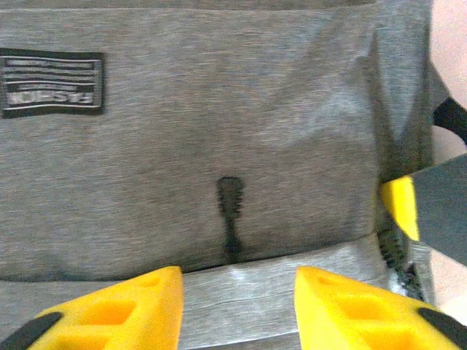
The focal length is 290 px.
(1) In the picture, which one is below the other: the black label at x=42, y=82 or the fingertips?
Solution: the fingertips
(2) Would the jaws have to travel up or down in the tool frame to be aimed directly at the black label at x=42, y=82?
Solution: up
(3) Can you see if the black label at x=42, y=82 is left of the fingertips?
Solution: yes
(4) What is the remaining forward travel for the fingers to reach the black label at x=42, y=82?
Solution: 8.3 centimeters
